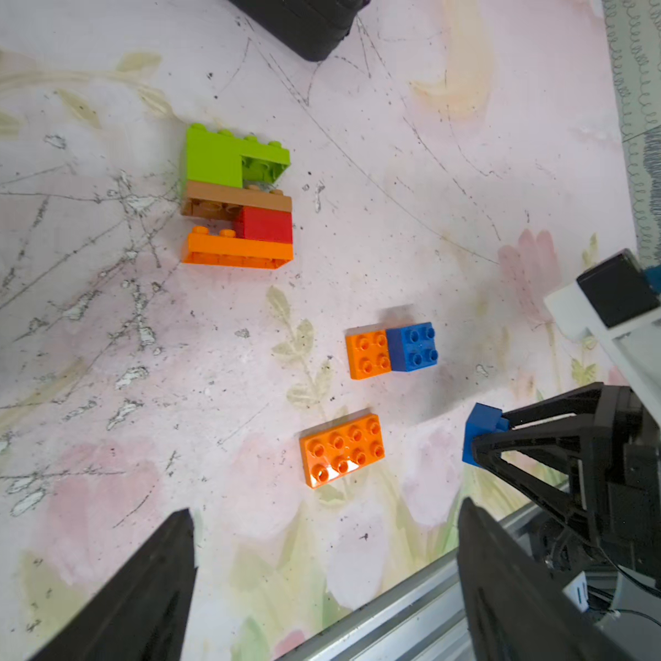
Question: From the tips of the fingers, how far forward along the approach axis is the long orange base brick at (236,251) (millimeters)? Reply in plain English.
Answer: 149 millimetres from the fingertips.

Question: Identify whether the long orange base brick at (236,251) is left or right of the gripper in the image. Reply in plain English.
Answer: The answer is left.

Question: How far must I push the gripper forward so the fingertips line up with the long green brick at (268,155) (millimeters)? Reply in plain English.
Answer: Around 188 millimetres to go.

Question: Ignoring left-right and up-down, how far ahead of the fingers along the gripper's pointing direction is the green square brick at (210,158) (millimeters)? Reply in plain English.
Answer: Something like 169 millimetres.

Question: I need to point straight at the long brown brick at (236,198). How much left/right, how much up/down (millimeters)? Reply in plain English.
Answer: Slide 54 millimetres left and 50 millimetres up.

Question: Estimate how far the green square brick at (210,158) sits to the left or right of the gripper tips. Answer in millimeters. Reply in plain English.
Answer: Just about 67 millimetres left.

Question: The gripper needs to line up with the long green brick at (268,155); what side-to-side move does that take (millimeters)? Reply in plain English.
Answer: 37 millimetres left.

Question: Would you say the red square brick at (263,223) is left or right of the gripper? Reply in plain English.
Answer: It's left for the red square brick at (263,223).

